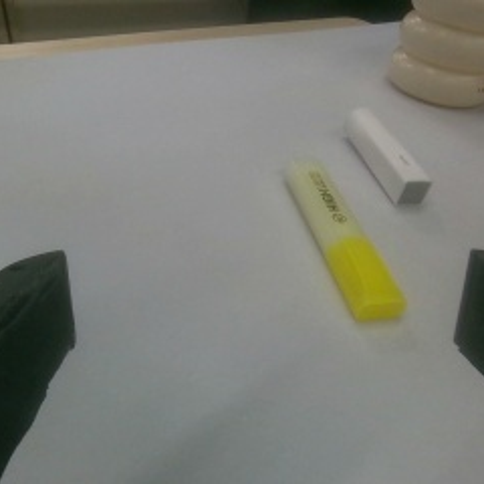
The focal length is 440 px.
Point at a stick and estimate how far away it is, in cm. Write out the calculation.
Pixel: (388, 154)
Endpoints: (369, 170), (400, 145)
Size in pixels = sqrt((400 - 369)**2 + (170 - 145)**2) = 40 px
Real size ~ 2.5 cm
Depth = focal length * real size / size in pixels = 440 * 2.5 / 40 = 27.5 cm
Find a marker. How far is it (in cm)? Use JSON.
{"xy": [343, 240], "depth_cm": 21.6}
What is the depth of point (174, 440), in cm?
14.9
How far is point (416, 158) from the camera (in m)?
0.321
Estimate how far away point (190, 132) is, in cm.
31.1
